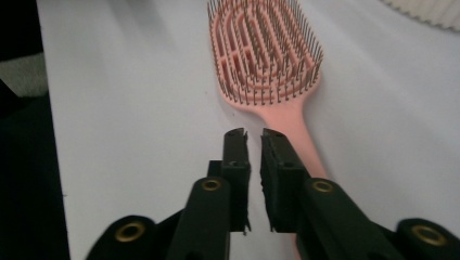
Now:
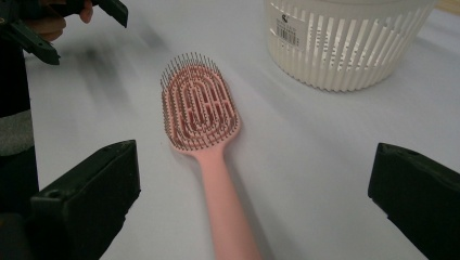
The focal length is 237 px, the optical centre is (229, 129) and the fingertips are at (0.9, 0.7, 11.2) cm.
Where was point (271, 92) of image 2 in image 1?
[363, 31]
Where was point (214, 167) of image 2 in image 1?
[291, 130]
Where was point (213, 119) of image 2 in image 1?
[282, 64]
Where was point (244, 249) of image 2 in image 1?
out of view
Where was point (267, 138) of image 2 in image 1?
[358, 95]
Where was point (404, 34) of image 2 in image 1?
out of view
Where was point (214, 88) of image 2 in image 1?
[281, 21]
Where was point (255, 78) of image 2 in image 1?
[337, 10]
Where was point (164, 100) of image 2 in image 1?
[211, 33]
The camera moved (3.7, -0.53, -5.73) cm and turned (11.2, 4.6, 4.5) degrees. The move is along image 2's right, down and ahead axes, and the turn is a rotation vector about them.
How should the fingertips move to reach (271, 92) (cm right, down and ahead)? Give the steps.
In image 1: (363, 31)
Lens distortion: small
With the camera's turn undone = (363, 31) rotated by (-11.2, -4.6, -4.5) degrees = (326, 76)
Disparity in x = 326 - 271 = 55 px
Pixels from centre = 326 - 229 = 97 px
Depth = (focal length * move right - pixels from centre * move ahead) / disparity = (237 * 3.7 - 97 * (-5.73)) / 55 = (876.9 - (-555.81)) / 55 = 1432.71 / 55 = 26.0 cm
Right of the camera = (x - centre x) * depth / focal length = (271 - 229) * 26.0 / 237 = 4.6 cm
Down from the camera = (y - centre y) * depth / focal length = (92 - 129) * 26.0 / 237 = -4.1 cm
From the fingertips = (right, down, depth) - fingertips = (4.6, -4.1, 26.0) - (0.9, 0.7, 11.2) = (3.7, -4.8, 14.8) cm
Between the fingers? no
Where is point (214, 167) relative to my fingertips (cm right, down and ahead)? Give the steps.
In image 1: (291, 130)
Lens distortion: small
With the camera's turn undone = (291, 130) rotated by (-11.2, -4.6, -4.5) degrees = (274, 172)
Disparity in x = 274 - 214 = 60 px
Pixels from centre = 274 - 229 = 45 px
Depth = (focal length * move right - pixels from centre * move ahead) / disparity = (237 * 3.7 - 45 * (-5.73)) / 60 = (876.9 - (-257.85)) / 60 = 1134.75 / 60 = 18.9 cm
Right of the camera = (x - centre x) * depth / focal length = (214 - 229) * 18.9 / 237 = -1.2 cm
Down from the camera = (y - centre y) * depth / focal length = (167 - 129) * 18.9 / 237 = 3.0 cm
From the fingertips = (right, down, depth) - fingertips = (-1.2, 3.0, 18.9) - (0.9, 0.7, 11.2) = (-2.1, 2.3, 7.7) cm
Between the fingers? no
